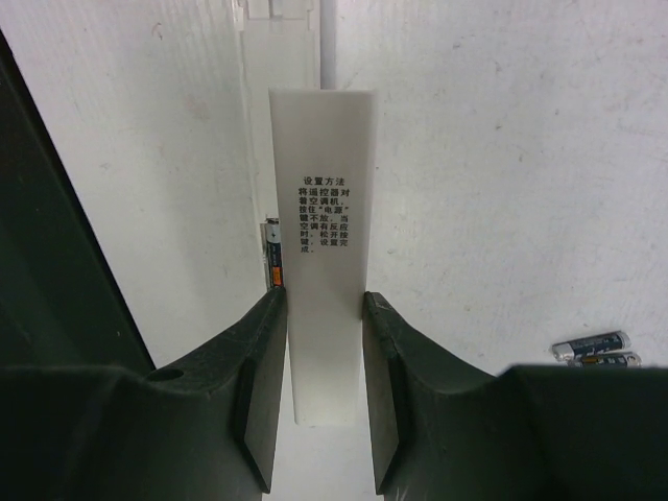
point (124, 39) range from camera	6.1 inches
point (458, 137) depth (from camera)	7.1 inches
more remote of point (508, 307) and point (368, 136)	point (508, 307)
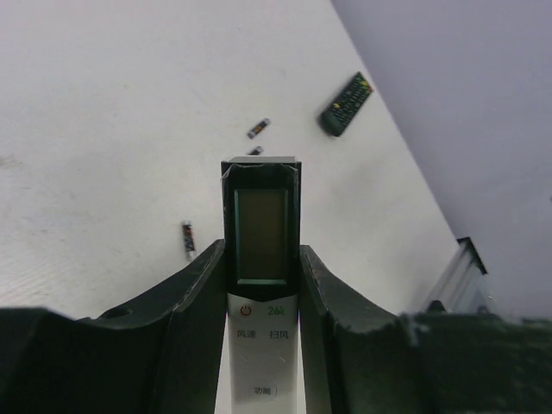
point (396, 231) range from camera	23.2 inches
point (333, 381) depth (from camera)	2.4 inches
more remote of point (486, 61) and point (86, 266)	point (486, 61)
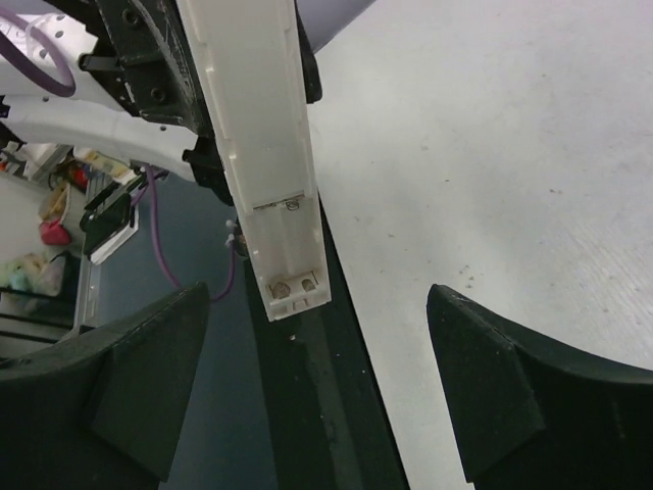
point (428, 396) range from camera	13.5 inches
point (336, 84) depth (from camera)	22.6 inches
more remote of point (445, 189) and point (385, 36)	point (385, 36)
